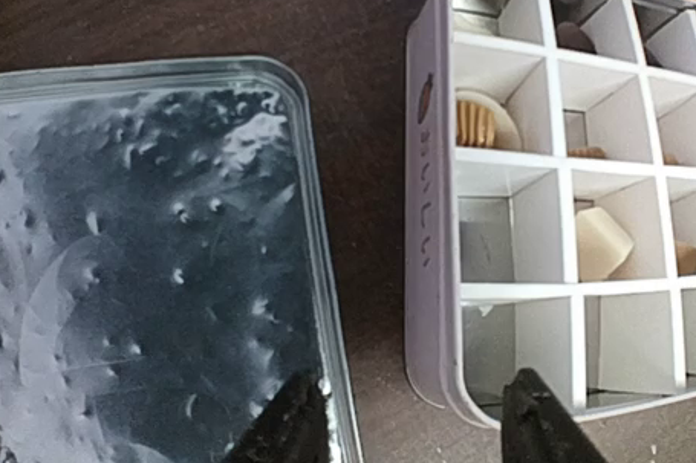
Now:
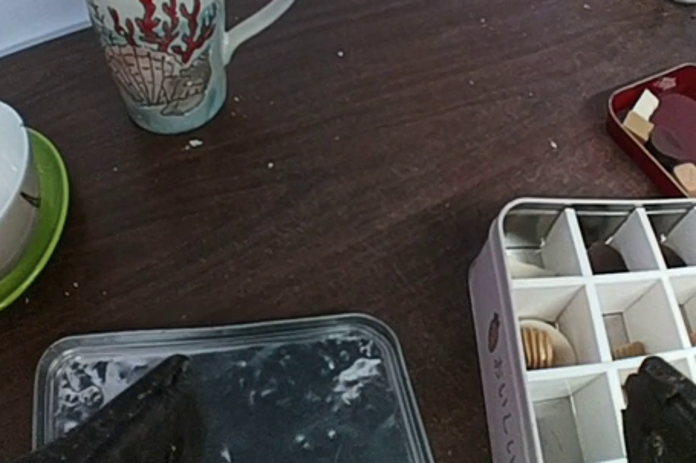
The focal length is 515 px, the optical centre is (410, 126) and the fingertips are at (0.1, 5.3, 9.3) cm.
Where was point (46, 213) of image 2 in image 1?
out of view
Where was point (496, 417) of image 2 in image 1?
[415, 206]
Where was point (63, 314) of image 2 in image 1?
out of view
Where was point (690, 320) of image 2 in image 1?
[664, 137]
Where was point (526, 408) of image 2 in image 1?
[449, 196]
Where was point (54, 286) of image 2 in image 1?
out of view
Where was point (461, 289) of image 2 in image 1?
[396, 49]
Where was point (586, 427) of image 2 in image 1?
[523, 236]
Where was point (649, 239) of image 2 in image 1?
[630, 27]
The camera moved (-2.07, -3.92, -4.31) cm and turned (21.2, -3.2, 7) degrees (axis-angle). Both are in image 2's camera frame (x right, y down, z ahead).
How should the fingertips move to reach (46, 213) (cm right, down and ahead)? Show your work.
In image 1: out of view, so can't triangulate
Depth by eye ≈ 24.3 cm
Right of the camera ≈ -20.9 cm
Down from the camera ≈ 5.0 cm
Offset = (right, down, depth) - fingertips = (-20.9, 5.0, 24.3) - (0.1, 5.3, 9.3) = (-21.0, -0.3, 15.0) cm
Between the fingers? no
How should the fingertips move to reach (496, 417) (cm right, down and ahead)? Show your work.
In image 1: (415, 206)
Lens distortion: too large to triangulate
Depth by eye ≈ 21.7 cm
Right of the camera ≈ 4.1 cm
Down from the camera ≈ 13.9 cm
Offset = (right, down, depth) - fingertips = (4.1, 13.9, 21.7) - (0.1, 5.3, 9.3) = (4.0, 8.6, 12.4) cm
Between the fingers? no
